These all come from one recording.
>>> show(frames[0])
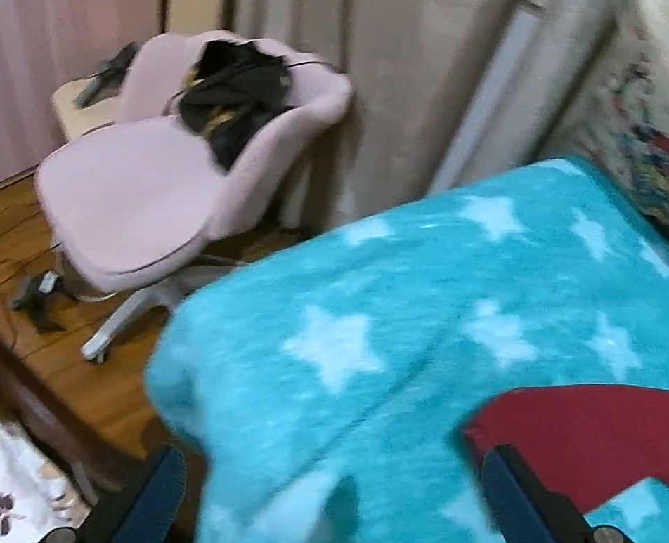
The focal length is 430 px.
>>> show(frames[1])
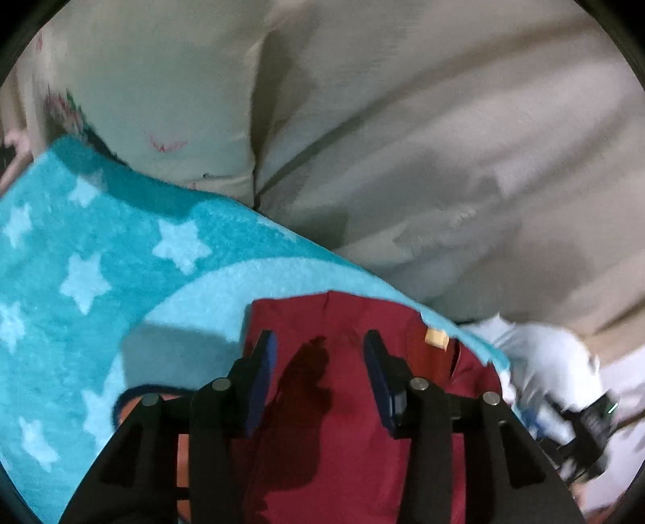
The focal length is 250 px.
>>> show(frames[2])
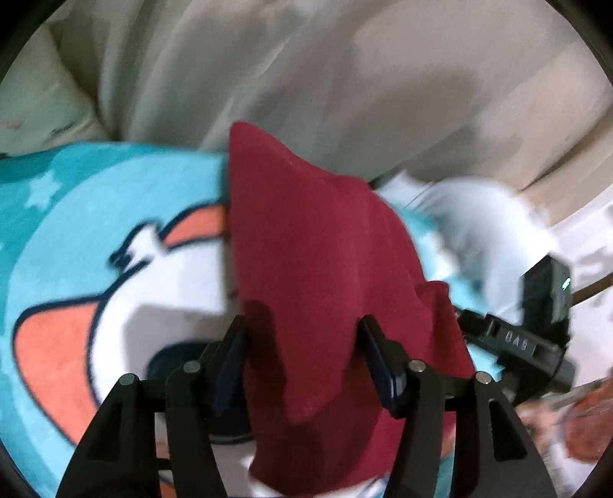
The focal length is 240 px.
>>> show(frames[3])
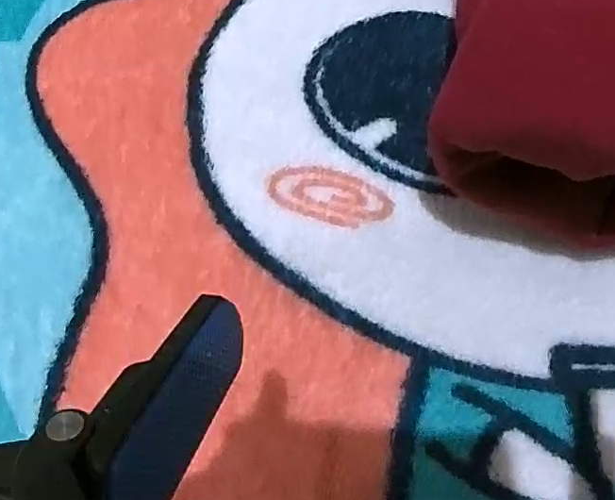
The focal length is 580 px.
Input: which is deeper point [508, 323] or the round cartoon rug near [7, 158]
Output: the round cartoon rug near [7, 158]
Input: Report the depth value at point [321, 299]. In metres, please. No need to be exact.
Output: approx. 0.21 m
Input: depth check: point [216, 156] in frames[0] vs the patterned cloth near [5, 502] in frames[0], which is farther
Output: point [216, 156] in frames[0]
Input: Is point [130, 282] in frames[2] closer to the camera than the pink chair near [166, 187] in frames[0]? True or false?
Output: true
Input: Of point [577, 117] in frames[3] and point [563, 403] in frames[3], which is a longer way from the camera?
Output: point [563, 403] in frames[3]
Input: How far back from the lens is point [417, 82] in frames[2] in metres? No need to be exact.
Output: approx. 0.17 m
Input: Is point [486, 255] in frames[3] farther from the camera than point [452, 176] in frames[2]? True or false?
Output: false
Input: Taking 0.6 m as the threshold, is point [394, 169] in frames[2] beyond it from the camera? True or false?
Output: false
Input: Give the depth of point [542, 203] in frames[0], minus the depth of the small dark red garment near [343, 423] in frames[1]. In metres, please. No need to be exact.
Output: 0.17 m
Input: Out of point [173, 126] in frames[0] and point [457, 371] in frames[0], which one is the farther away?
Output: point [173, 126] in frames[0]
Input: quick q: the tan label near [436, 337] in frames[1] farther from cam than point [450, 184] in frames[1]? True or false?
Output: true
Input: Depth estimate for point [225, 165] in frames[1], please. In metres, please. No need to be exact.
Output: approx. 0.21 m
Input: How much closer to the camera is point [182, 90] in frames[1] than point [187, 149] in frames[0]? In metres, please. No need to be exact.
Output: 0.71 m
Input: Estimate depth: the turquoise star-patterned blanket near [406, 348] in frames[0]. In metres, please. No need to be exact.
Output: approx. 0.24 m
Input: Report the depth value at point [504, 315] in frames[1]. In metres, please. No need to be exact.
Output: approx. 0.38 m
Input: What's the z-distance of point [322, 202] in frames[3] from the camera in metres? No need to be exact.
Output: approx. 0.22 m
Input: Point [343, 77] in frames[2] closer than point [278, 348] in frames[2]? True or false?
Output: false
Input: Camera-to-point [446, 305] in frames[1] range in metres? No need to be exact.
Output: approx. 0.38 m
